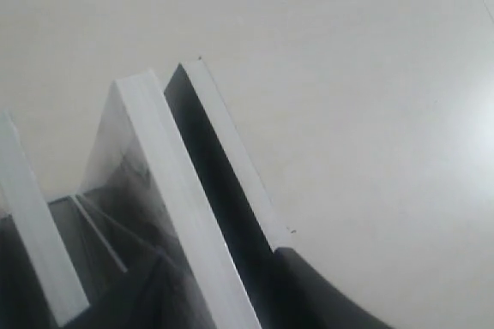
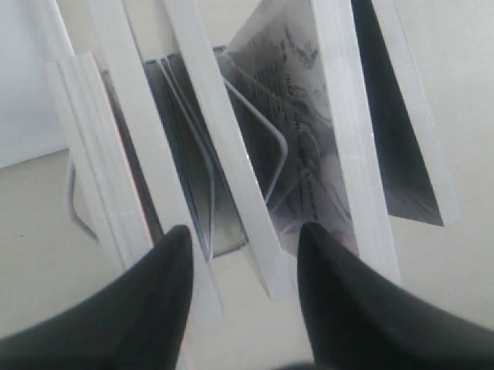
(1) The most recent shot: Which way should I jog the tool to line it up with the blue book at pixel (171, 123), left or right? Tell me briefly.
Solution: I'm going with left.
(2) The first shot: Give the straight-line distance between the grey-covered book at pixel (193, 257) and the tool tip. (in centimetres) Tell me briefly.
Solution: About 4.3 centimeters from the grey-covered book at pixel (193, 257).
